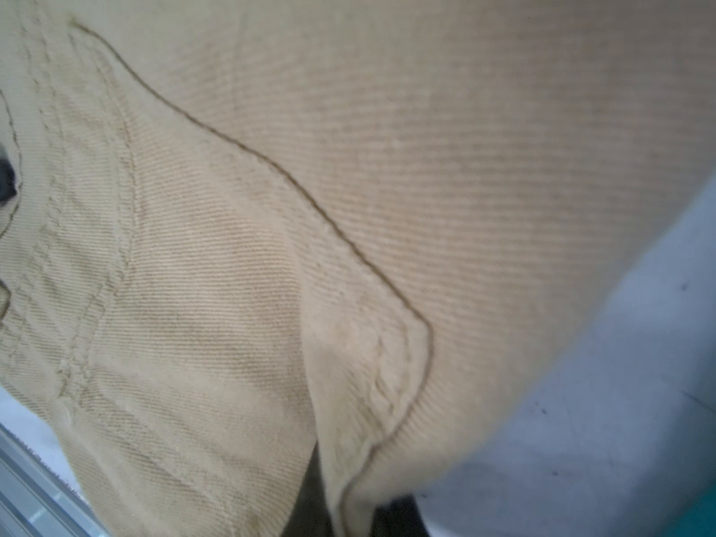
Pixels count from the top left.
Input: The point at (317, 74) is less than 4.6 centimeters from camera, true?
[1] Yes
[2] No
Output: 2
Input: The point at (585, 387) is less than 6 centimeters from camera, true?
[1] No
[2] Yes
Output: 1
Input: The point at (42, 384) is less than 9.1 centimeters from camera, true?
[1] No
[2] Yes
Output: 1
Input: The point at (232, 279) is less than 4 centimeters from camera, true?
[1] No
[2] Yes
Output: 1
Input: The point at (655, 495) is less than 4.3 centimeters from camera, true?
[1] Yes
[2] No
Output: 2
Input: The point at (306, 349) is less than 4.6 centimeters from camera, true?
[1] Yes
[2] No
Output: 2
